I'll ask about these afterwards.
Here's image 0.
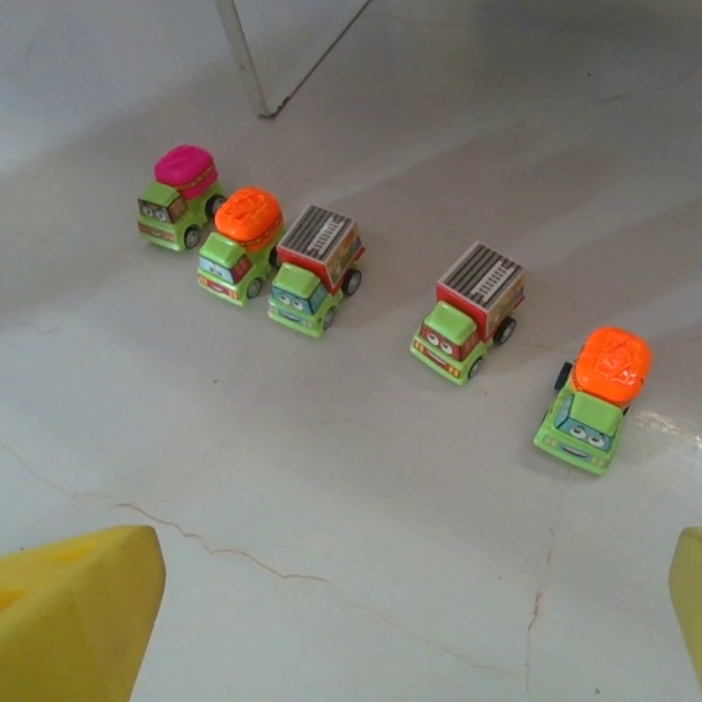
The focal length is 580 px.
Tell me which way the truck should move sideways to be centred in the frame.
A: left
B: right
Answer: A
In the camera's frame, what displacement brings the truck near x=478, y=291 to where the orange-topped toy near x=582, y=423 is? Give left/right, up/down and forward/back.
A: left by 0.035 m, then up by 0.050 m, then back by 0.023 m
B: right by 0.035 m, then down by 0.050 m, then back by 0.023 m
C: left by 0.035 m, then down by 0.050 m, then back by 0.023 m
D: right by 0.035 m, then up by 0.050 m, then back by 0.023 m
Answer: B
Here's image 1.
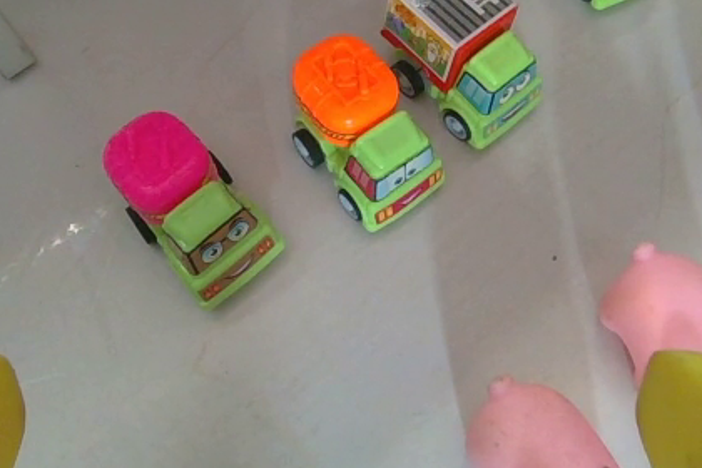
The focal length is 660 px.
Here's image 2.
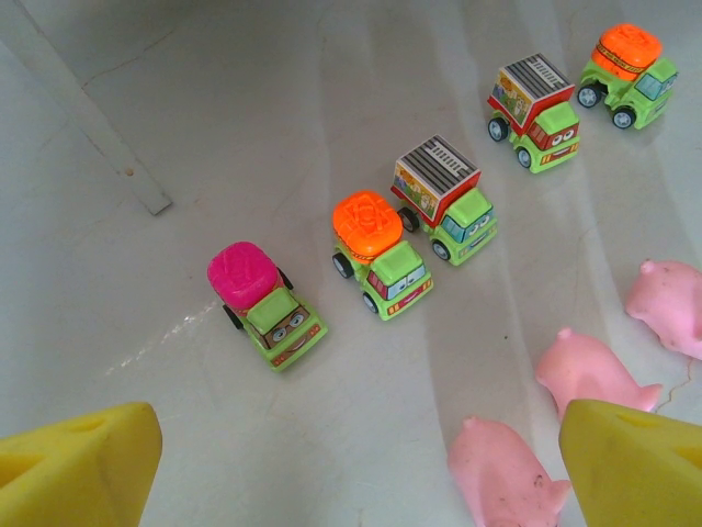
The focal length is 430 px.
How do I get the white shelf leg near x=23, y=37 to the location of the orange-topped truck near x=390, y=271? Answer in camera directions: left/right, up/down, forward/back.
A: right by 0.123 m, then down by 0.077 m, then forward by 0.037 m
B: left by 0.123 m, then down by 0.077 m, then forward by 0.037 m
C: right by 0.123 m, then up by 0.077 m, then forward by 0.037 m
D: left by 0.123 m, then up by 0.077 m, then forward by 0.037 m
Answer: A
